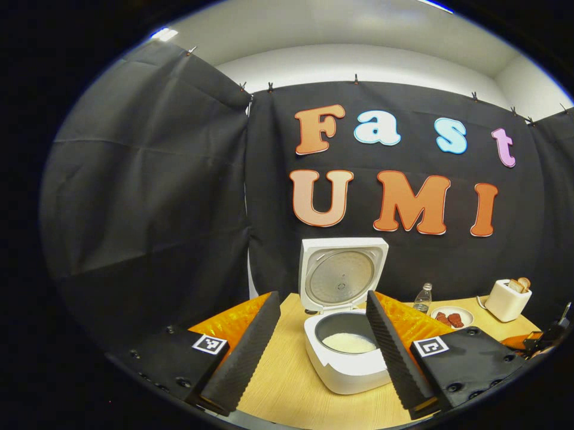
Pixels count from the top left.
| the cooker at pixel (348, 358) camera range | 10.9 inches. |
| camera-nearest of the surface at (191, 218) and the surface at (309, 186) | The surface at (191, 218). |
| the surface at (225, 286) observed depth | 36.0 inches. |
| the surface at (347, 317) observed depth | 17.9 inches. |
